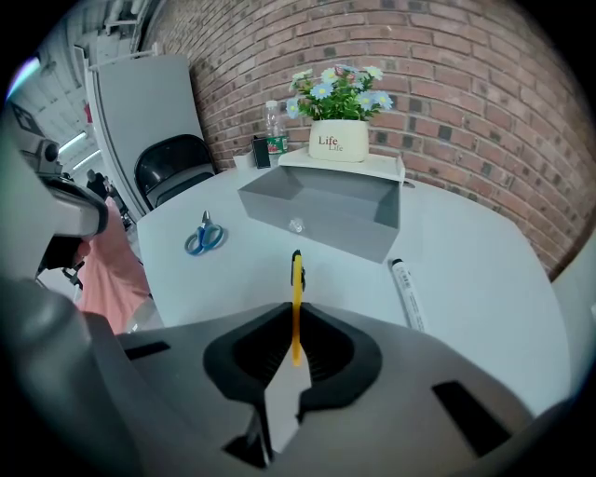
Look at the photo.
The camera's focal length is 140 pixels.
[INFO] the spot at pixel column 235, row 196 depth (from camera): 35.0 cm
[INFO] larger camera distance the spot at pixel column 400, row 246 or the spot at pixel column 216, row 209: the spot at pixel column 216, row 209
[INFO] far object the spot at pixel column 350, row 134 vs the spot at pixel column 295, row 223: the spot at pixel column 350, row 134
[INFO] depth of the spot at pixel column 418, row 230: 19.6 cm
[INFO] the spot at pixel column 235, row 196 / the spot at pixel column 418, row 230 distance: 41.5 cm
[INFO] the spot at pixel column 216, row 209–the spot at pixel column 400, row 246 distance: 37.5 cm
